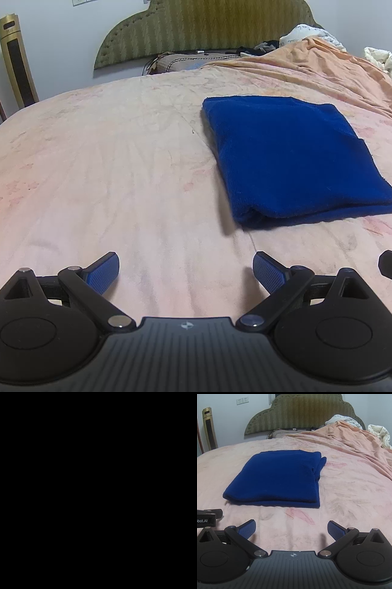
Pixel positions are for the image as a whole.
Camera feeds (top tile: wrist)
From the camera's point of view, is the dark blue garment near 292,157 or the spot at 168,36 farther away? the spot at 168,36
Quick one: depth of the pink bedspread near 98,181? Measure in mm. 248 millimeters
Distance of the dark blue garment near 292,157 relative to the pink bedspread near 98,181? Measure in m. 0.220 meters
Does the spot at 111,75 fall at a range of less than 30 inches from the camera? no
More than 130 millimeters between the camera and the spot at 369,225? yes
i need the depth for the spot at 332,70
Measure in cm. 54.5 centimeters
